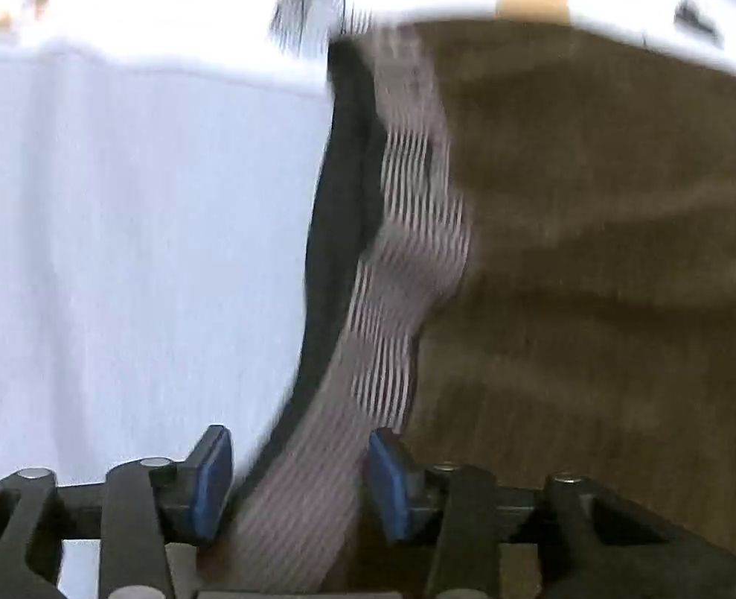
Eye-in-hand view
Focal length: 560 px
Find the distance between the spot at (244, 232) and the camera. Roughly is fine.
25 cm

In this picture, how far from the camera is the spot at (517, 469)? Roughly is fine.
19 cm

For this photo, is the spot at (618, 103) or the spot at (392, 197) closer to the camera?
The spot at (392, 197)

